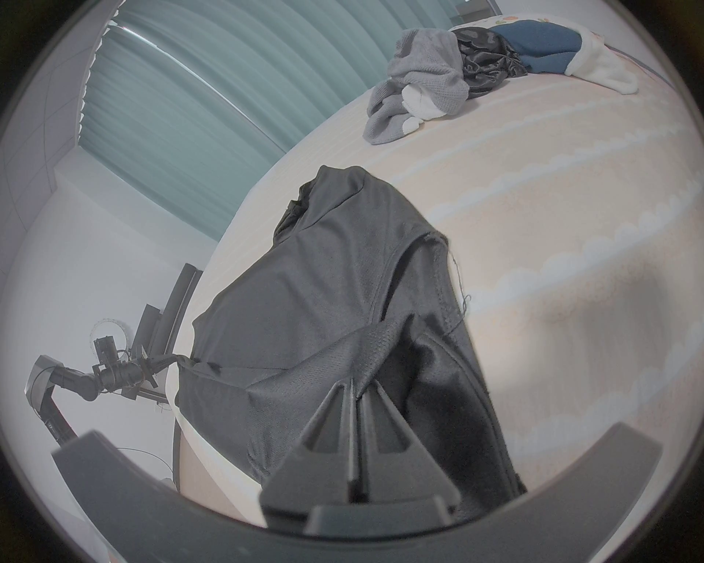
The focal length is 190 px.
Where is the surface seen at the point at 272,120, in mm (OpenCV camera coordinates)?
(-578, -1192, 1081)

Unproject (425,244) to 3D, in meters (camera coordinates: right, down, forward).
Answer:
(0.051, -0.026, 0.123)

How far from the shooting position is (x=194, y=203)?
163.5cm

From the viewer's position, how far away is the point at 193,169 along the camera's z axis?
1.313 meters

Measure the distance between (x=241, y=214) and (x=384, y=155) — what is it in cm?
91.5

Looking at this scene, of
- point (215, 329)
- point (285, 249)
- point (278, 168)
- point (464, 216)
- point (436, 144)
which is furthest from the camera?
point (278, 168)

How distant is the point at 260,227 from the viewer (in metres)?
0.444

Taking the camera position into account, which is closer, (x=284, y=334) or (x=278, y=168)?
(x=284, y=334)

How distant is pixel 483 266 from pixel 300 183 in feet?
1.422

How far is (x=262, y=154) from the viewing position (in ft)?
4.294

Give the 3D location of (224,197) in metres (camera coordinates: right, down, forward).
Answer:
(-1.318, -0.874, 1.650)

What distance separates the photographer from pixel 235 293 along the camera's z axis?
12.78 inches

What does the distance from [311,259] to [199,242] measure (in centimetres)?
256.4

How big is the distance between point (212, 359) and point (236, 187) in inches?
74.00

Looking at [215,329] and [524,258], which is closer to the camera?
[524,258]

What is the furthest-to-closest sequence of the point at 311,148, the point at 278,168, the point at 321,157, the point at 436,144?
the point at 278,168 > the point at 311,148 > the point at 321,157 > the point at 436,144

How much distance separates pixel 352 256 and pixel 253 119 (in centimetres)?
165.7

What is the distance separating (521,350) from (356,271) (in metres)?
0.124

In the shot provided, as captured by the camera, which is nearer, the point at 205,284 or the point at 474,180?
the point at 474,180

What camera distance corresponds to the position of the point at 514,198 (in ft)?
0.331

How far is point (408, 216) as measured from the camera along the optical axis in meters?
0.141

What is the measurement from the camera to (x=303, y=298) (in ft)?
0.611

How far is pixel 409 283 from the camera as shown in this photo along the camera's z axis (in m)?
0.122
